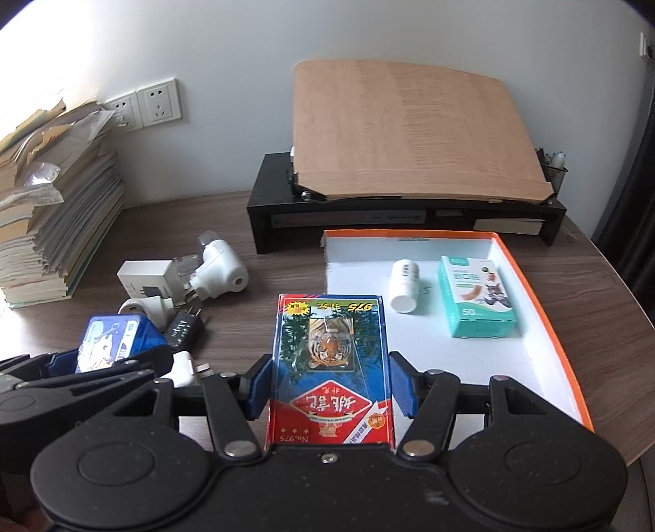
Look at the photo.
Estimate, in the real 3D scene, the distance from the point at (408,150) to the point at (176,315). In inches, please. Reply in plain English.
Estimated: 13.9 inches.
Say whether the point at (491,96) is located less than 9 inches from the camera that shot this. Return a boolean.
false
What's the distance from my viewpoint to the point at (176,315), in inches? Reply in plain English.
It's roughly 12.0 inches from the lens.
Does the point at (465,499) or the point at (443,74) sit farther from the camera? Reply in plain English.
The point at (443,74), I'd say.
